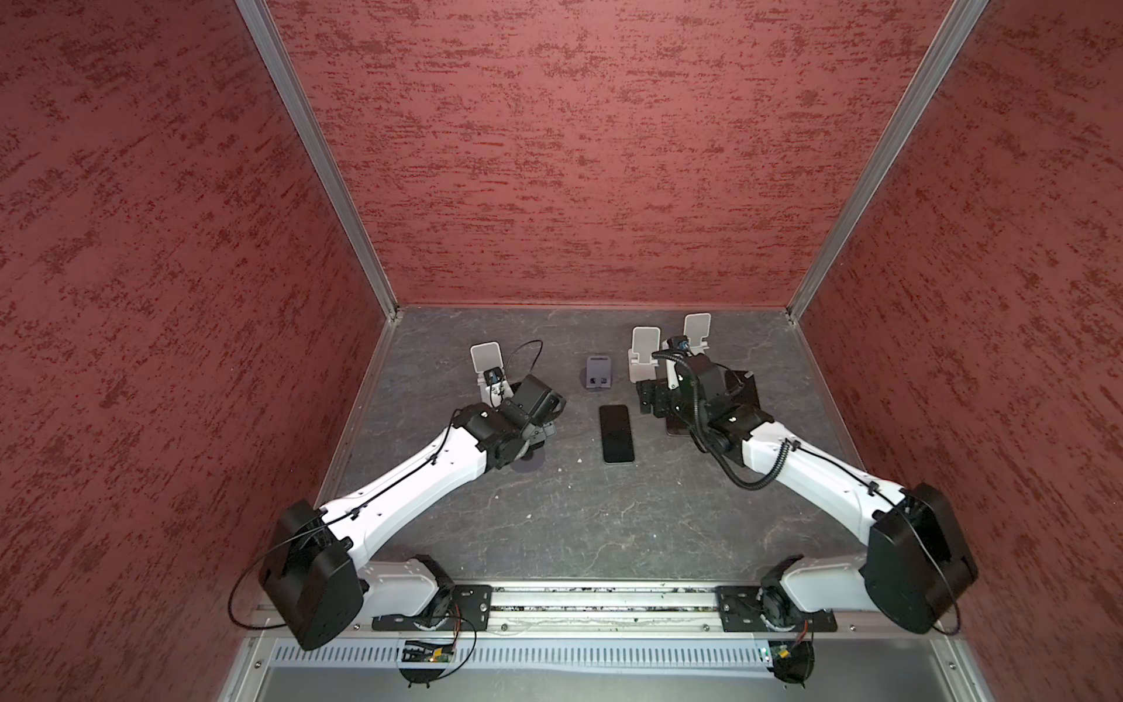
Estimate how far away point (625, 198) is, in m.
0.987
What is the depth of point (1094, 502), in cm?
55.1
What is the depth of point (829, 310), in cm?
112.5
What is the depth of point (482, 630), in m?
0.732
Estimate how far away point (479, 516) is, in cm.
86.4
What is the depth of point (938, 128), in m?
0.792
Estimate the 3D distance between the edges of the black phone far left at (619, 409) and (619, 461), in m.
0.126
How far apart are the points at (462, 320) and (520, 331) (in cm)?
17.2
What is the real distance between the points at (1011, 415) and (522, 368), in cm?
92.6
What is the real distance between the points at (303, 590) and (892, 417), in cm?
105.8
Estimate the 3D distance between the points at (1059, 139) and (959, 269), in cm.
21.5
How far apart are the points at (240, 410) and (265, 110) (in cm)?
53.8
